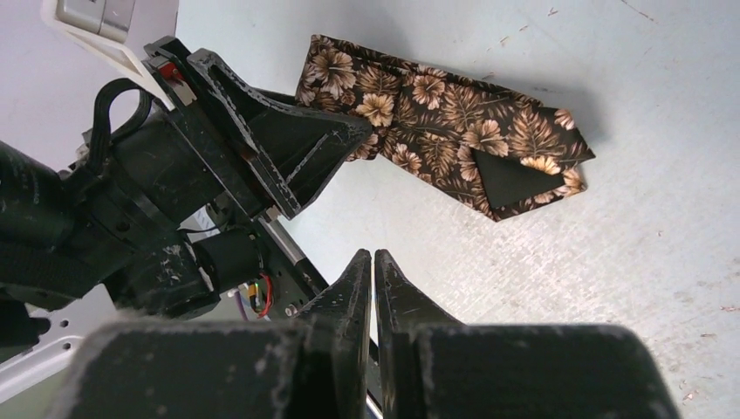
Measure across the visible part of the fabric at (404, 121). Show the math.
True size ~ 18.2 cm
Opposite edges: (299, 87), (582, 181)
Size in pixels = sqrt((582 - 299)**2 + (181 - 87)**2) = 298 px
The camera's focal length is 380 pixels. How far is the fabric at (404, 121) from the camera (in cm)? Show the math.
Depth = focal length * true size / size in pixels = 380 * 18.2 / 298 = 23.2 cm
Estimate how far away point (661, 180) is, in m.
0.18
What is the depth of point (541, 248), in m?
0.23
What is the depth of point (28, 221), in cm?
15.8
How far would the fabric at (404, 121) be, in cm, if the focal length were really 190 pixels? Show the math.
Depth = focal length * true size / size in pixels = 190 * 18.2 / 298 = 11.6 cm
